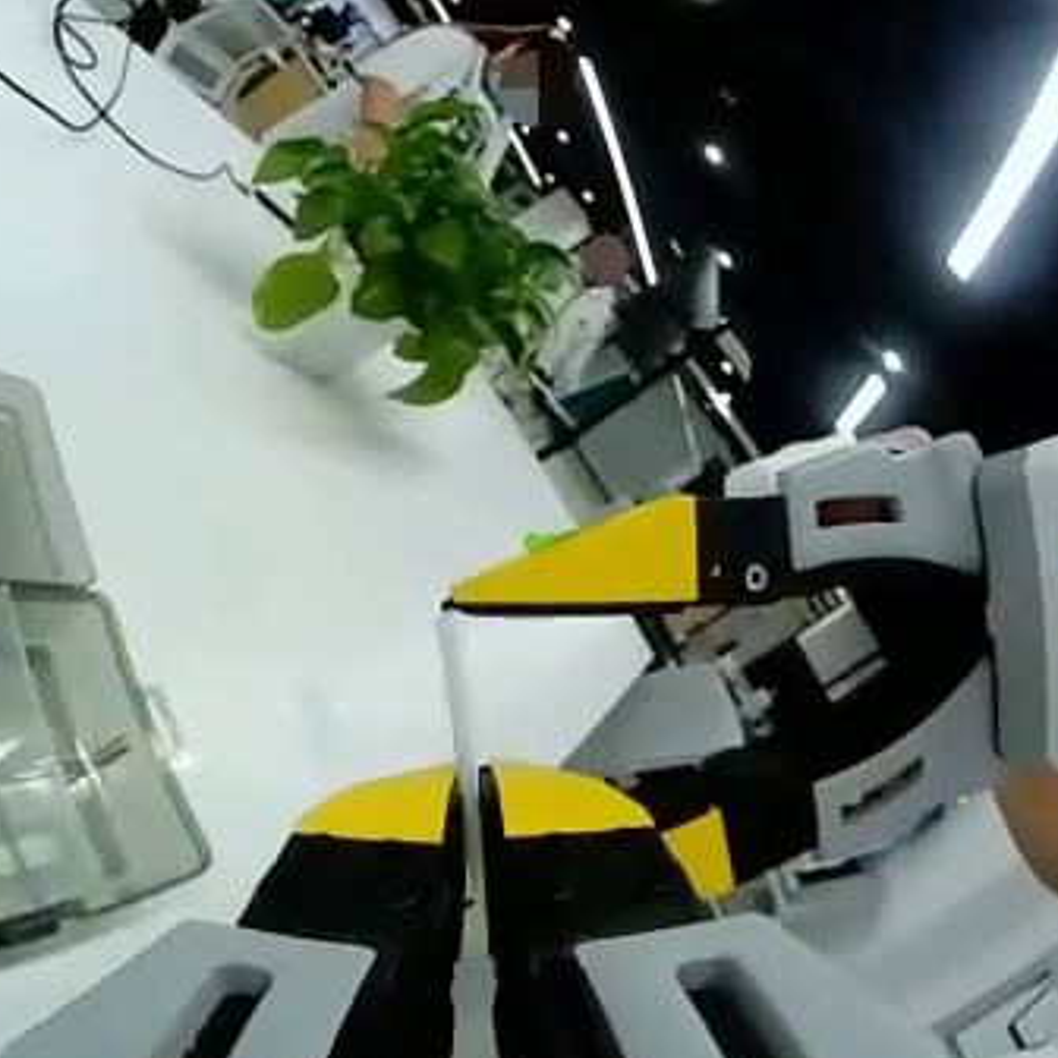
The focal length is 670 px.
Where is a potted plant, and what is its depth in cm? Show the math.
Pixel: (407, 231)
Edge pixels: (253, 300), (518, 230)
Span in the image = sqrt((518 - 253)^2 + (300 - 230)^2) = 274 px
Actual span: about 27.1 cm
Distance = focal length * actual span / span in the image = 670 * 27.1 / 274 = 66.3 cm
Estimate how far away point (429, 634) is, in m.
0.600
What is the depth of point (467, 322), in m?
0.644
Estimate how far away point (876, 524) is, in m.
0.127
